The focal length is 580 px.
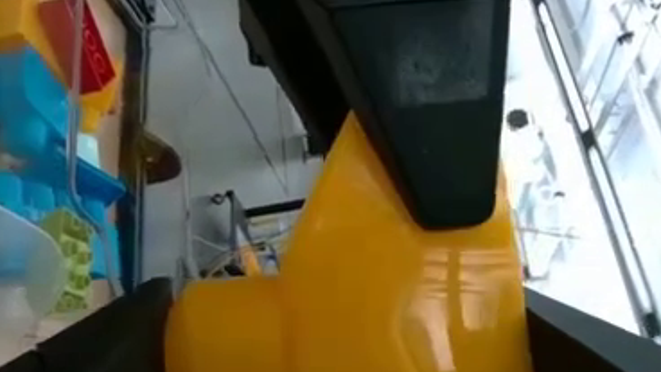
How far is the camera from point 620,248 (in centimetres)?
409.3

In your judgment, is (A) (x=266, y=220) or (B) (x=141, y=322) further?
(A) (x=266, y=220)

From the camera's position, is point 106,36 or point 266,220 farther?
point 266,220

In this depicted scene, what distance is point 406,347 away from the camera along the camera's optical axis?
87 mm

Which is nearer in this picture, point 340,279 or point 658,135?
point 340,279

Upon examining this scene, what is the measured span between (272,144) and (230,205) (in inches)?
61.97

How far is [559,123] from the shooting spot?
4.57 meters

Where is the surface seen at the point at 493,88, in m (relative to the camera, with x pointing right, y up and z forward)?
(0.024, 0.015, 0.091)

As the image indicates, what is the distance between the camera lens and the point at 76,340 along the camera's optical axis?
0.07 metres

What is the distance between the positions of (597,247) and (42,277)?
178.70 inches

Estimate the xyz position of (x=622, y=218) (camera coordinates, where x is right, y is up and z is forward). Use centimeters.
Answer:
(197.7, -22.4, 415.6)

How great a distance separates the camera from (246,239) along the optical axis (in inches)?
142.24

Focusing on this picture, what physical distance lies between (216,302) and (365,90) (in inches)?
1.56

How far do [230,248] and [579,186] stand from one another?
8.625ft

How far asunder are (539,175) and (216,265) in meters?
2.66

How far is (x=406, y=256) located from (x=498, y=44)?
0.04 meters

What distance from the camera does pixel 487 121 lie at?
0.09 meters

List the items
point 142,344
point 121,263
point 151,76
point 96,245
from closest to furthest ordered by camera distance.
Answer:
point 142,344 → point 96,245 → point 121,263 → point 151,76

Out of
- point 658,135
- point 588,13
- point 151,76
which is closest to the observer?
point 151,76

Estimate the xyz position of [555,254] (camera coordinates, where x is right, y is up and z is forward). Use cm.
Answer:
(166.2, -51.1, 448.7)

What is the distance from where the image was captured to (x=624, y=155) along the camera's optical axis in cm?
413.6

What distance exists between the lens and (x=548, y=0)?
183.30 inches

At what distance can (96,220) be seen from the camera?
401 mm
